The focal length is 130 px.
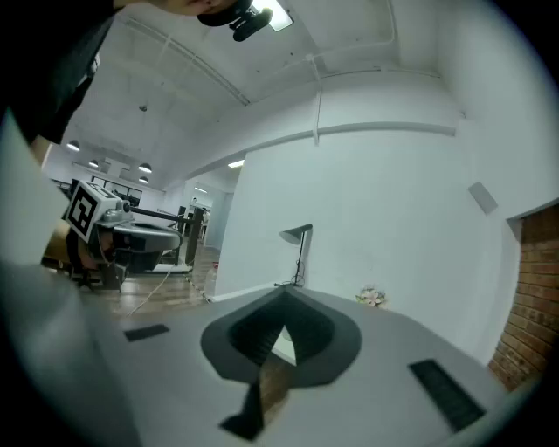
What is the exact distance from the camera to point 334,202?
93.1 cm

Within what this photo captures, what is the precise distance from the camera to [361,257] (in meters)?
0.766

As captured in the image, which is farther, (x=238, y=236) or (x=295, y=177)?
(x=238, y=236)

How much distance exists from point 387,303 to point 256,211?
4.195 ft

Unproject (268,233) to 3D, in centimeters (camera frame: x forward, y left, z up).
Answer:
(120.2, 13.5, -9.4)

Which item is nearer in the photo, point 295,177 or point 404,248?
point 404,248

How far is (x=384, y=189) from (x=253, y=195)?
1214mm

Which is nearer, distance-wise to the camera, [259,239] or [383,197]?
[383,197]

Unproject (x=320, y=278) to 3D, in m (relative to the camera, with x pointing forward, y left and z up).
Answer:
(0.877, -0.261, -0.394)

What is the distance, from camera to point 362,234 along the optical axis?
78.8 centimetres

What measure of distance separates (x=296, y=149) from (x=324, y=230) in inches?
34.31

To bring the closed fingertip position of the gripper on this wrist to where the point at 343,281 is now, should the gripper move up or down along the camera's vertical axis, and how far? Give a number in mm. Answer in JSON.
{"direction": "down", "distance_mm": 333}

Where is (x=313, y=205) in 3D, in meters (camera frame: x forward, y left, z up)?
(1.020, -0.235, 0.140)

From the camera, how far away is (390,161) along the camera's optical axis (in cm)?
75.0

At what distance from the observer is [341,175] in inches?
37.12

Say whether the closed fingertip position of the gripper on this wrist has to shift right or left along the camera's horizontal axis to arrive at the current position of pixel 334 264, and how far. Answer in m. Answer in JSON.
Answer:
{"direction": "right", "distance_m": 0.359}

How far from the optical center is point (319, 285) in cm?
86.9

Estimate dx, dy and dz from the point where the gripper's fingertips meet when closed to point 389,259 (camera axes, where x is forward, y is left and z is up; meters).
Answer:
(0.559, -0.661, -0.170)

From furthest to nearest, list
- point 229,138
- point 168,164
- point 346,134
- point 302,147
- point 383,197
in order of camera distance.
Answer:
point 168,164, point 229,138, point 302,147, point 346,134, point 383,197

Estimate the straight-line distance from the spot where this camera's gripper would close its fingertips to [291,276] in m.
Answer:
0.965

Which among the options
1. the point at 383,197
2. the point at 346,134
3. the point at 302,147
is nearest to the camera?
the point at 383,197

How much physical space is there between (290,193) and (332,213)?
1.390 ft

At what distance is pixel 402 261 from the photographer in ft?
2.039

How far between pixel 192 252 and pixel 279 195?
2.188 metres

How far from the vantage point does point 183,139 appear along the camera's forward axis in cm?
310.4

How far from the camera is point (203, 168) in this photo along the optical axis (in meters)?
2.480

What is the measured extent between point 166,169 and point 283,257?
6260 mm
